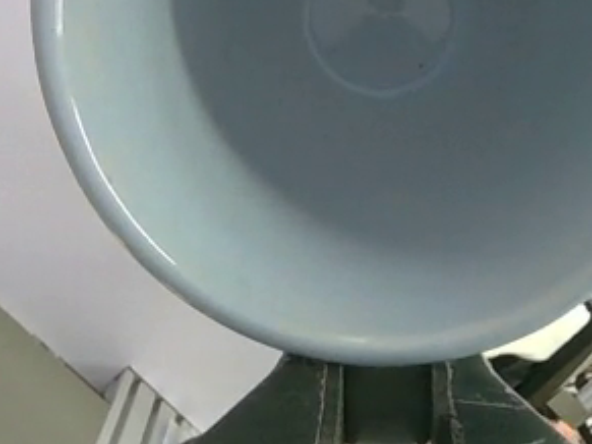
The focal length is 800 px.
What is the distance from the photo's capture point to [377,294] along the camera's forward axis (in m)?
0.117

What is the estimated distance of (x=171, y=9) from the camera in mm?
125

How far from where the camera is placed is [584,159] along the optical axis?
4.57 inches

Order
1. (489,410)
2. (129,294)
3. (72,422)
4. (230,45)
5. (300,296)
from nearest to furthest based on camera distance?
1. (489,410)
2. (300,296)
3. (230,45)
4. (72,422)
5. (129,294)

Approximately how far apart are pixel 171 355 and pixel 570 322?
42.1 cm

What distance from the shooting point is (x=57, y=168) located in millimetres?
753

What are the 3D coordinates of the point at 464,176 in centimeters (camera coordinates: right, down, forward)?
(2.8, -0.8, 13.0)

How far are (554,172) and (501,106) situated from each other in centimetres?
1.8

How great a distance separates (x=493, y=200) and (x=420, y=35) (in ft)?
0.116

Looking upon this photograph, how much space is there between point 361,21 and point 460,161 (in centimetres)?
3.2

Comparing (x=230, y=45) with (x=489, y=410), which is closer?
(x=489, y=410)

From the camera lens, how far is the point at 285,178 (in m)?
0.133

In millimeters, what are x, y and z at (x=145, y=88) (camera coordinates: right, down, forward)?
(-22, -19, 119)

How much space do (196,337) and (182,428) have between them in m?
0.098

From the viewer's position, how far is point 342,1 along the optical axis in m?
0.141

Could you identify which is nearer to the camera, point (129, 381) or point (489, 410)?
point (489, 410)

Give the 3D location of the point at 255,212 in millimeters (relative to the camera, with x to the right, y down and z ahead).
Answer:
(-6, -1, 125)

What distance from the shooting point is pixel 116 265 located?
78.1cm

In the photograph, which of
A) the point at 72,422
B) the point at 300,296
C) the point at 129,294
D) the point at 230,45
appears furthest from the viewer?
the point at 129,294

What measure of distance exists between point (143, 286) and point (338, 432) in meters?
0.710

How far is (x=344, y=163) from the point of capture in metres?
0.136

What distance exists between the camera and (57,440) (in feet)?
2.179
